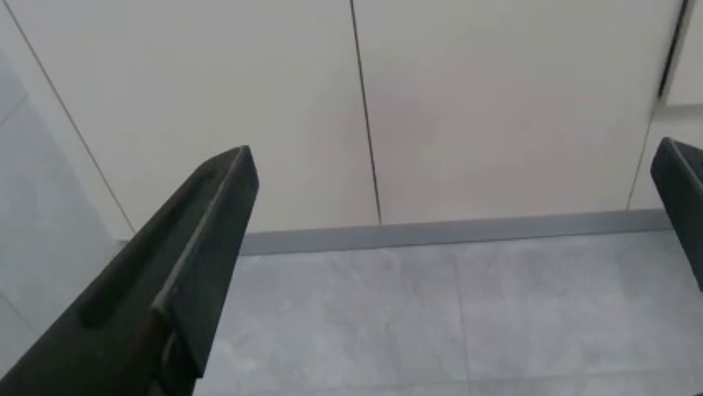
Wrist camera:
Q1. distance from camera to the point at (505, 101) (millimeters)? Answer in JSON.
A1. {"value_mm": 723}

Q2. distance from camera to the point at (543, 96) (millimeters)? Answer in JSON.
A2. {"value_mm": 714}

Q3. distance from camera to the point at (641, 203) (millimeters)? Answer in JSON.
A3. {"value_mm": 844}

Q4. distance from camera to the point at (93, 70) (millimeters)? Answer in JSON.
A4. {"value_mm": 710}

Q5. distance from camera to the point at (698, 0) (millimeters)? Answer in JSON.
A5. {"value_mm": 609}

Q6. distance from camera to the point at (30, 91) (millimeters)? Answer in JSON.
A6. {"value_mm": 735}

